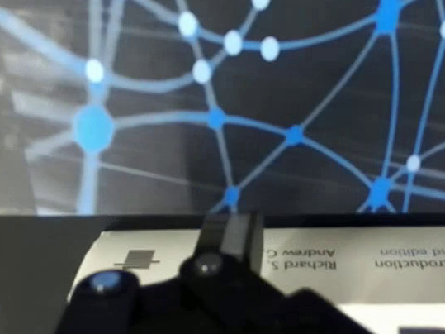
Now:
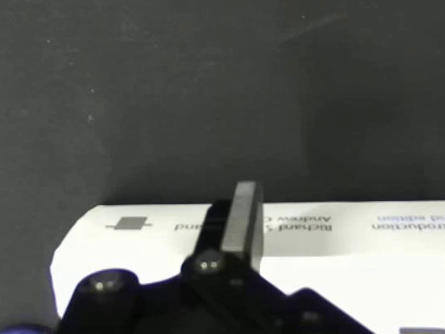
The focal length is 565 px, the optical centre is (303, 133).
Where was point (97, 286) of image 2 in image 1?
on the gripper
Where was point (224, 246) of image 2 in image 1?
on the gripper
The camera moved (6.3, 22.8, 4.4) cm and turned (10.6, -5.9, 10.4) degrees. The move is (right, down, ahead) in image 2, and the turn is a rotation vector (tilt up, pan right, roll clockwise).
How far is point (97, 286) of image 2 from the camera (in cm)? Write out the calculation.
In image 1: it moves with the camera, so can't triangulate
Depth ≈ 10.6 cm
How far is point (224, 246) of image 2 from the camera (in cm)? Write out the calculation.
In image 1: it moves with the camera, so can't triangulate
Depth ≈ 12.2 cm
